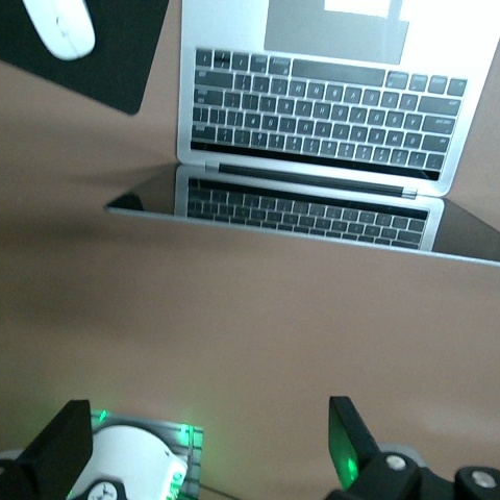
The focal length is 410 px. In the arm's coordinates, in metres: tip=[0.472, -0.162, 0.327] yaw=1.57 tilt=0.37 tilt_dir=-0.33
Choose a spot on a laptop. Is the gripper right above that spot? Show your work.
Laptop: at (328, 109)
Going straight down, the gripper lands at: (262, 188)
Gap right in the image ≈ 0.068 m
Gap up in the image ≈ 0.084 m
Image right, in the arm's axes = (cos(yaw), sin(yaw)) = (cos(1.57), sin(1.57)) = (0.001, 1.000)
Image up, in the arm's axes = (-sin(yaw), cos(yaw)) = (-1.000, 0.001)
Move = gap right × image right + gap up × image up = 0.068 × (0.001, 1.000) + 0.084 × (-1.000, 0.001) = (-0.084, 0.068) m
Target = tip + move = (0.472, -0.162) + (-0.084, 0.068) = (0.388, -0.094) m
Distance to move = √((-0.084)² + 0.068²) = 0.108 m
Lined up (within 0.02 m)? 0.108 ≥ 0.02, so no
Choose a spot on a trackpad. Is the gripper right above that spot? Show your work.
Trackpad: at (302, 26)
Going straight down, the gripper lands at: (262, 188)
Gap right in the image ≈ 0.038 m
Gap up in the image ≈ 0.161 m
Image right, in the arm's axes = (cos(yaw), sin(yaw)) = (cos(1.57), sin(1.57)) = (0.001, 1.000)
Image up, in the arm's axes = (-sin(yaw), cos(yaw)) = (-1.000, 0.001)
Move = gap right × image right + gap up × image up = 0.038 × (0.001, 1.000) + 0.161 × (-1.000, 0.001) = (-0.161, 0.038) m
Target = tip + move = (0.472, -0.162) + (-0.161, 0.038) = (0.311, -0.124) m
Distance to move = √((-0.161)² + 0.038²) = 0.165 m
Lined up (within 0.02 m)? 0.165 ≥ 0.02, so no
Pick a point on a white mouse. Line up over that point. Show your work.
White mouse: at (61, 21)
Going straight down, the gripper lands at: (262, 188)
Gap right in the image ≈ -0.198 m
Gap up in the image ≈ 0.172 m
Image right, in the arm's axes = (cos(yaw), sin(yaw)) = (cos(1.57), sin(1.57)) = (0.001, 1.000)
Image up, in the arm's axes = (-sin(yaw), cos(yaw)) = (-1.000, 0.001)
Move = gap right × image right + gap up × image up = -0.198 × (0.001, 1.000) + 0.172 × (-1.000, 0.001) = (-0.172, -0.198) m
Target = tip + move = (0.472, -0.162) + (-0.172, -0.198) = (0.300, -0.360) m
Distance to move = √((-0.172)² + (-0.198)²) = 0.262 m
Lined up before moving (within 0.02 m)? 0.262 ≥ 0.02, so no
